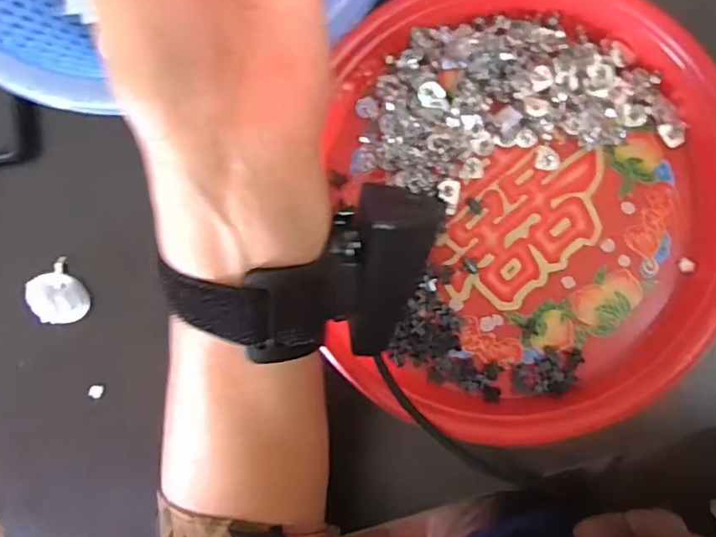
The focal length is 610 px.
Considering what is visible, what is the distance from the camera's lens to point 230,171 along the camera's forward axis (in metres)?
0.191

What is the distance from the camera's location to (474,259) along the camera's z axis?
336mm

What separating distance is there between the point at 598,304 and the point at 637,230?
0.045 m

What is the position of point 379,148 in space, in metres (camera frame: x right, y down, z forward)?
(0.013, -0.068, 0.346)

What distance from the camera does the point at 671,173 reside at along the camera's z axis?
1.038ft

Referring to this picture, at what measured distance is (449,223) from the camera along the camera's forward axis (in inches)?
13.35

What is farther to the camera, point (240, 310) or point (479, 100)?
point (479, 100)

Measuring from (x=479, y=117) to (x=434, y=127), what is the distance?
2.6 cm

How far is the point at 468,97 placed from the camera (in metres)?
0.335

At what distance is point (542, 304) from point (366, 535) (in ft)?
2.714

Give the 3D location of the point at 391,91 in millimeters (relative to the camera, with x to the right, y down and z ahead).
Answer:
(19, -101, 350)

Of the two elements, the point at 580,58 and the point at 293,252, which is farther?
the point at 580,58

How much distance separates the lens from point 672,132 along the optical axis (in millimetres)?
315

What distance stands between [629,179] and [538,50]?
0.086 meters

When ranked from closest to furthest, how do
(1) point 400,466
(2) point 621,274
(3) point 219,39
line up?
(3) point 219,39 → (2) point 621,274 → (1) point 400,466

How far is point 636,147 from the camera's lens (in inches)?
12.63

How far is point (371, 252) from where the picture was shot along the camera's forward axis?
0.790ft

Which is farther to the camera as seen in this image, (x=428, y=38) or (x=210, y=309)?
(x=428, y=38)

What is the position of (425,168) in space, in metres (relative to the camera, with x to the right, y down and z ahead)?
(0.038, -0.056, 0.337)

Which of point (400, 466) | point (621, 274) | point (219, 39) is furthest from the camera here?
point (400, 466)

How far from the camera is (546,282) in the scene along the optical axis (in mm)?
328

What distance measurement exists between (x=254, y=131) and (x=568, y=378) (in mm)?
220

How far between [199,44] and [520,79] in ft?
0.653
